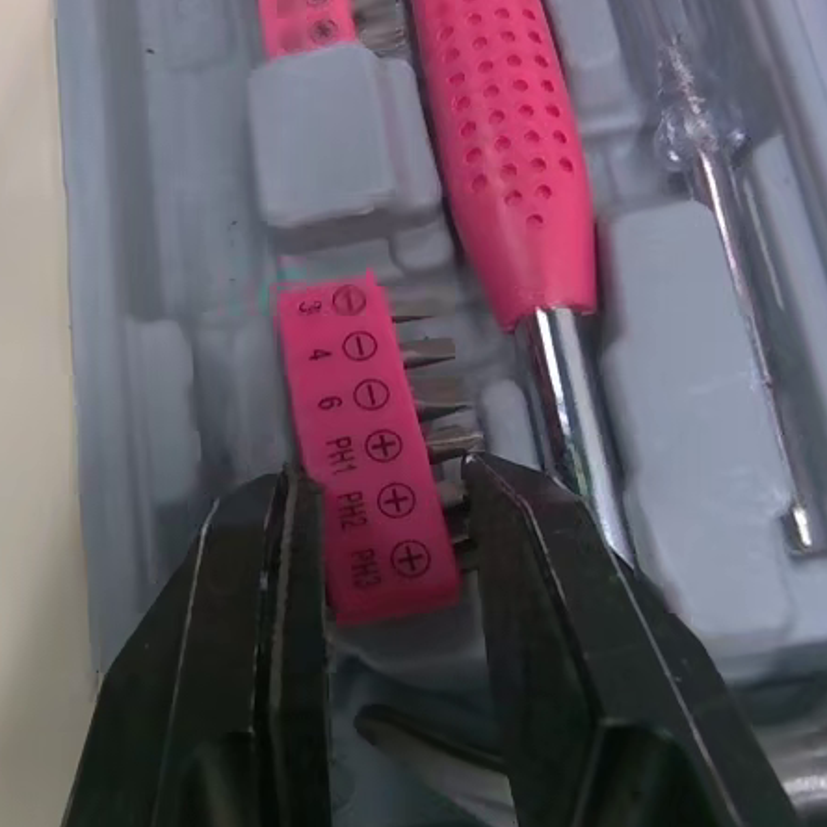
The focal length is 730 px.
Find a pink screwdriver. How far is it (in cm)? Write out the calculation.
Location: (508, 140)
Edges: (472, 265), (593, 241)
Apparent size = √((593 - 472)² + (265 - 241)²) = 123 px
Actual size ≈ 1.8 cm
Depth = focal length · actual size / apparent size = 730 · 1.8 / 123 = 10.7 cm
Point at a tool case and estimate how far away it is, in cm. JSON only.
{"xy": [181, 257], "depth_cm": 12.3}
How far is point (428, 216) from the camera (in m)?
0.115
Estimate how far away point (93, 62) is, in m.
0.139
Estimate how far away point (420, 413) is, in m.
0.103
